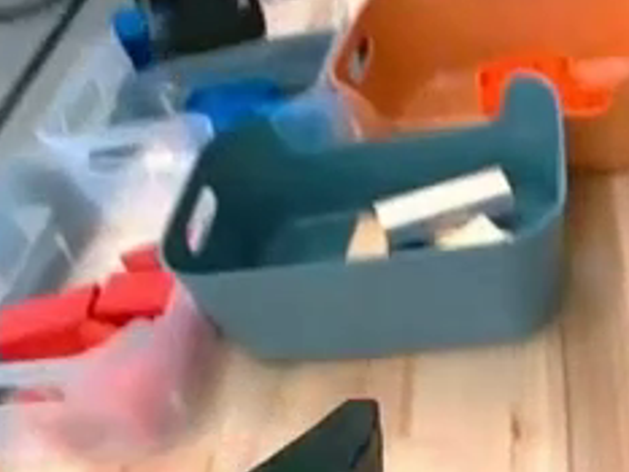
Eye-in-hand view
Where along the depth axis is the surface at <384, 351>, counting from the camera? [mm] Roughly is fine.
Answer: 456 millimeters
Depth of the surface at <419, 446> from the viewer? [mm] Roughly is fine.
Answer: 413 millimeters
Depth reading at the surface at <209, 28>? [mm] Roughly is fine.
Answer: 457 millimeters
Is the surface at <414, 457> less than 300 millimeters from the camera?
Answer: no
